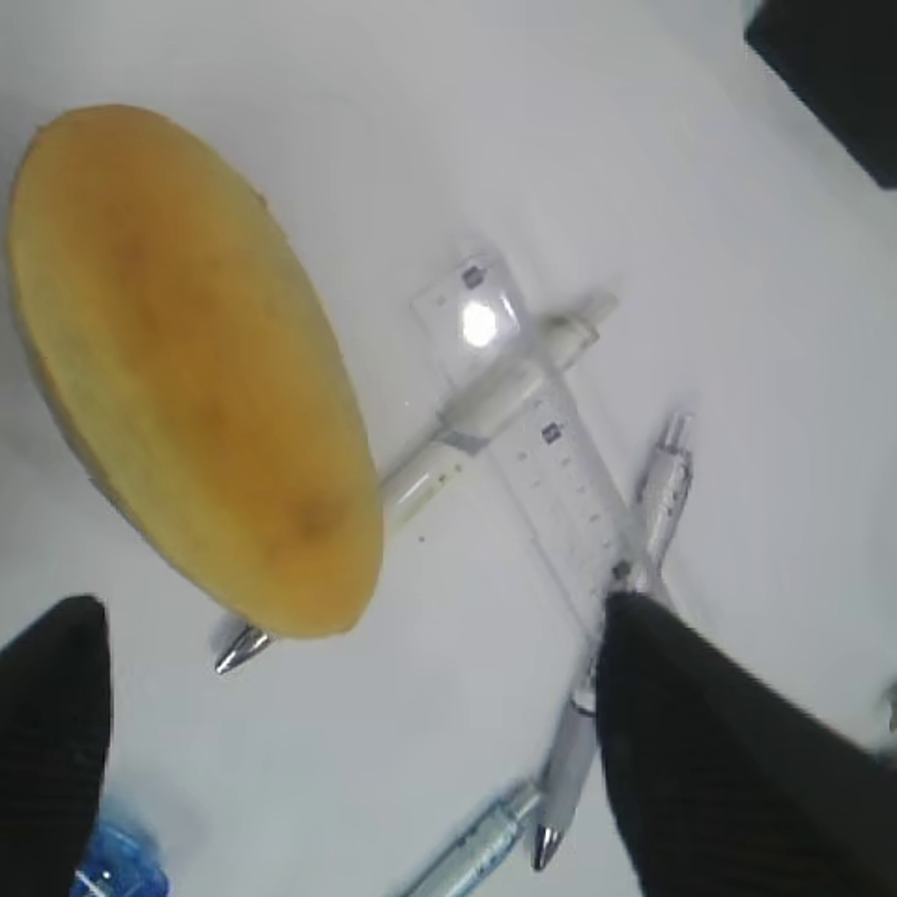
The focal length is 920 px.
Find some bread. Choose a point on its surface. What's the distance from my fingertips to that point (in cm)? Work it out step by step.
Where the fingertips would meet: at (356, 660), depth ≈ 12.0 cm
Bread: at (189, 363), depth ≈ 16.8 cm
Forward = object depth − fingertip depth = 16.8 − 12.0 = 4.8 cm
Right of the fingertips ≈ -3.0 cm
Down from the fingertips ≈ -4.2 cm
Distance = √(forward² + right² + down²) = √(4.8² + (-3.0)² + (-4.2)²) = 7.0 cm
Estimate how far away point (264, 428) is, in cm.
17.5
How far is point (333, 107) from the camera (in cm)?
22.6
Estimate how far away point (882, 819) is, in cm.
7.1
